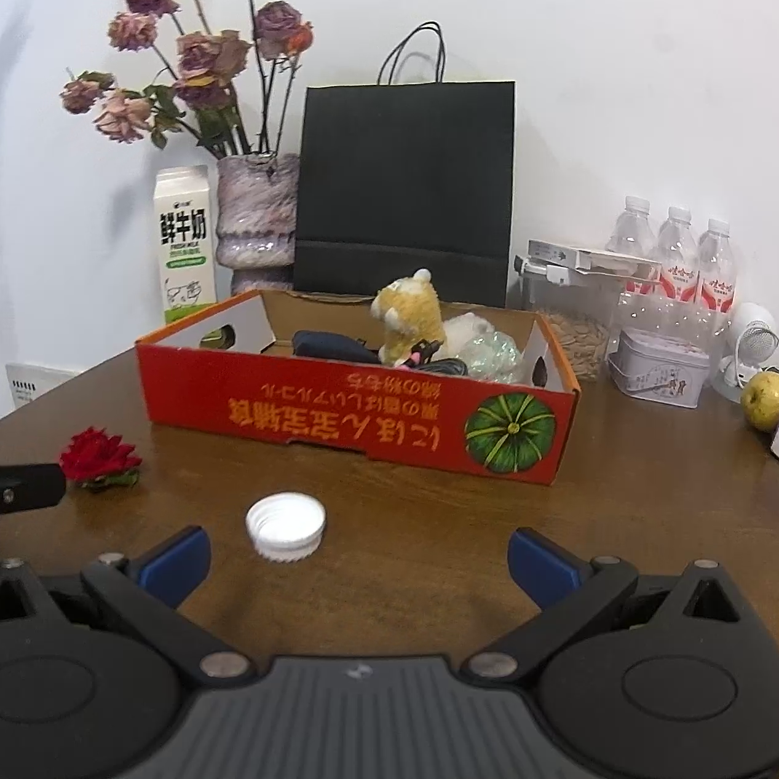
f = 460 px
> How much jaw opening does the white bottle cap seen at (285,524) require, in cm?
Roughly 4.0 cm
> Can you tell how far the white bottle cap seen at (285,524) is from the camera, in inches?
Roughly 9.1 in
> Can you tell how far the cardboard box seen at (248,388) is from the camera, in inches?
Roughly 12.4 in
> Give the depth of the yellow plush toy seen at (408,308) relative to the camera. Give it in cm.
Roughly 38.4 cm
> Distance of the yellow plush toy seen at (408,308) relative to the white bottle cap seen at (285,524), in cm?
Roughly 23.0 cm
